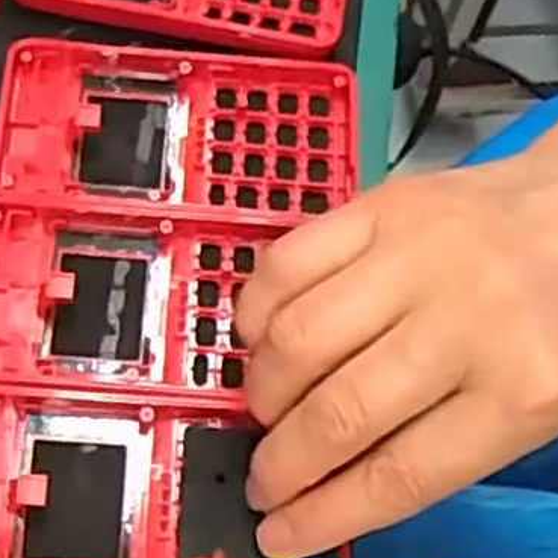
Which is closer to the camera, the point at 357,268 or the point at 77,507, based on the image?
the point at 357,268

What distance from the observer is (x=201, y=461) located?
29.1cm

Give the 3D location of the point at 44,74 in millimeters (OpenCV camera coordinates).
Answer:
(-82, -72, 340)

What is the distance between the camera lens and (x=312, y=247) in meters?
0.26

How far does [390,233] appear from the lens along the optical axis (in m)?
0.26

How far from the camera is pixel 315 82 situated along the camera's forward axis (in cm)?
35.3

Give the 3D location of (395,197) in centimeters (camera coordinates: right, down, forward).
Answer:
(3.0, -2.2, 26.7)

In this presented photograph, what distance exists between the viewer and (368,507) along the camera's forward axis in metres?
0.26

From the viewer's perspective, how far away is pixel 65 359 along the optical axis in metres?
0.31

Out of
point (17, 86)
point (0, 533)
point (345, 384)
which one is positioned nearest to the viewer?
point (345, 384)

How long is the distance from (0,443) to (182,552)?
2.52 inches

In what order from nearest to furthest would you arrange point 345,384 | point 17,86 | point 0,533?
point 345,384
point 0,533
point 17,86

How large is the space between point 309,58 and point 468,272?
13.7cm

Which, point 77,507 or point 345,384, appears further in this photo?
point 77,507

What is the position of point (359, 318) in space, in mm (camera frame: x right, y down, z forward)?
(19, 10, 251)

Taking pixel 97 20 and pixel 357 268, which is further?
pixel 97 20

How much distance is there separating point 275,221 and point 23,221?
82mm

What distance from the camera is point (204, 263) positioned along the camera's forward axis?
329 millimetres

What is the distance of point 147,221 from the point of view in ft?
1.06

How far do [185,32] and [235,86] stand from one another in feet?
0.09

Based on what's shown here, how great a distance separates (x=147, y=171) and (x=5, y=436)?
0.10 m

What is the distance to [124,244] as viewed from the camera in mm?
324

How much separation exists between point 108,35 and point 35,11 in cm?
2.8
